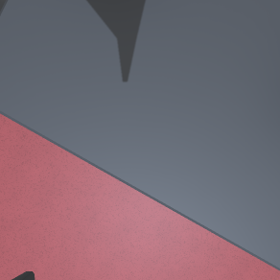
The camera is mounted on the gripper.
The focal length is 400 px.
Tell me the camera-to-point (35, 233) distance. 1157 mm
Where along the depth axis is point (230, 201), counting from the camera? 240 mm
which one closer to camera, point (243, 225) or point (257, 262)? point (243, 225)
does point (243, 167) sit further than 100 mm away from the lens yes
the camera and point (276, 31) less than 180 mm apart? no
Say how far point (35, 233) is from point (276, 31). 1052 mm
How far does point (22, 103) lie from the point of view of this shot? 248 mm
